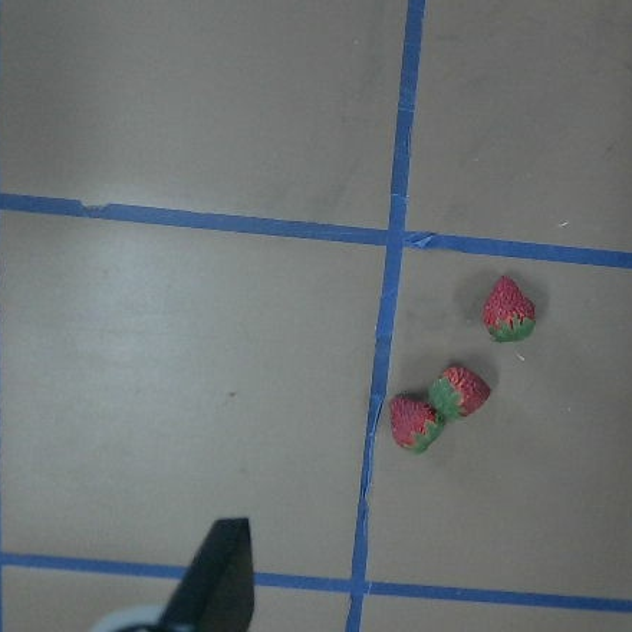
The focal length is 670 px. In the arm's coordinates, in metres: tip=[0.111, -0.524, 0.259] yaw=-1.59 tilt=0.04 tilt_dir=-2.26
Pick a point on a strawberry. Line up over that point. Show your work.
Strawberry: at (507, 315)
Going straight down, the gripper lands at: (410, 328)
Error right in the image ≈ 0.057 m
Error up in the image ≈ 0.011 m
Image right, in the arm's axes = (cos(yaw), sin(yaw)) = (cos(-1.59), sin(-1.59)) = (-0.019, -1.000)
Image up, in the arm's axes = (-sin(yaw), cos(yaw)) = (1.000, -0.019)
Move = error right × image right + error up × image up = 0.057 × (-0.019, -1.000) + 0.011 × (1.000, -0.019) = (0.010, -0.057) m
Goal = tip + move = (0.111, -0.524) + (0.010, -0.057) = (0.121, -0.581) m
Distance to move = √(0.010² + (-0.057)²) = 0.058 m
Lined up to begin with (within 0.02 m)? 0.058 ≥ 0.02, so no
